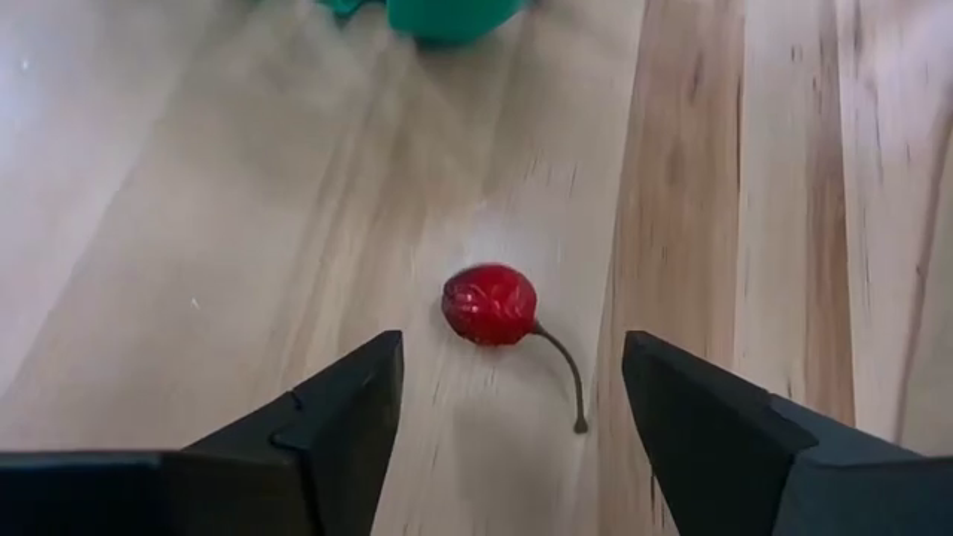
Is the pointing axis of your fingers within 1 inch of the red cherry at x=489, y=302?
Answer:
yes
